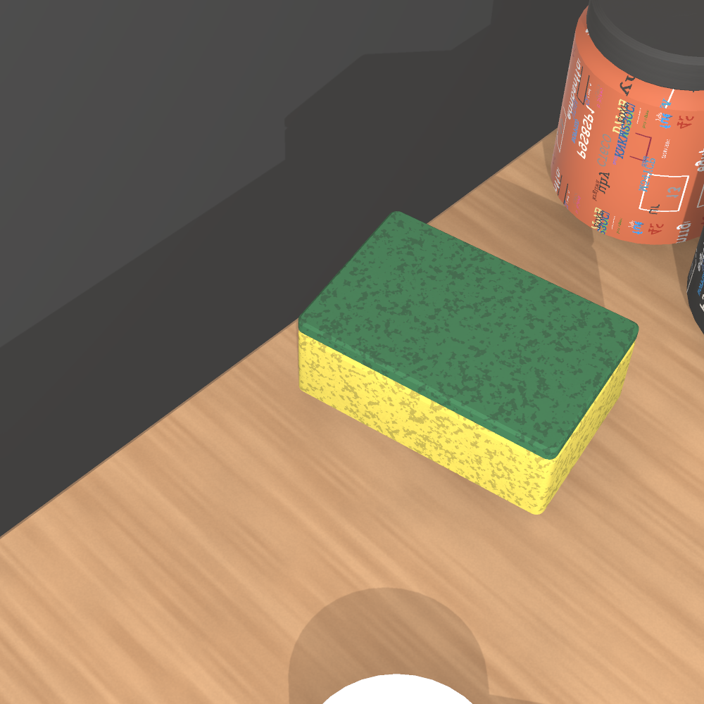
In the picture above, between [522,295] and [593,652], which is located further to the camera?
[522,295]

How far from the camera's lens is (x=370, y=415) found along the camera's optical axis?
0.49 m

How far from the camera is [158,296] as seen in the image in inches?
26.83

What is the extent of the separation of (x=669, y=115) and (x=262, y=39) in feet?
0.68

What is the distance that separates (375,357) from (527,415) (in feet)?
0.18

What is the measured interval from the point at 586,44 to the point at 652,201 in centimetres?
6.5

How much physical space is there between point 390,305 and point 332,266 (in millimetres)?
312

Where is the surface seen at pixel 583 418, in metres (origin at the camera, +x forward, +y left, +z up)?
(0.462, -0.076, -0.022)

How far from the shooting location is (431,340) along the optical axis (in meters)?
0.47

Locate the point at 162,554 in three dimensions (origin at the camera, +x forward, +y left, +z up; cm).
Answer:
(46.3, 6.3, -6.7)

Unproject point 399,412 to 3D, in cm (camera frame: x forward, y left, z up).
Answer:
(47.8, -1.6, -2.0)

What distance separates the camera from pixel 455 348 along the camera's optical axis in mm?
470

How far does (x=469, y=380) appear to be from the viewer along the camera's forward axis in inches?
18.15

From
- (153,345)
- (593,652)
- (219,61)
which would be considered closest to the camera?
(593,652)

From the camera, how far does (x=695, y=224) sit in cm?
54.3

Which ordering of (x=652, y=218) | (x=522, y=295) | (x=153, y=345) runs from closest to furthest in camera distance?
(x=522, y=295) < (x=652, y=218) < (x=153, y=345)

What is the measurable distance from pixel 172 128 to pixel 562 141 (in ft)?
0.57

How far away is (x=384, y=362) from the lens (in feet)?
1.52

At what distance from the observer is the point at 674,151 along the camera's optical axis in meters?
0.51

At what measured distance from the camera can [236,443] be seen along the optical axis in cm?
49.2

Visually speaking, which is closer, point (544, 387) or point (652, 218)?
point (544, 387)

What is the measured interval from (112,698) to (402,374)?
137 millimetres

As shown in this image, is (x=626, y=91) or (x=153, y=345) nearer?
(x=626, y=91)
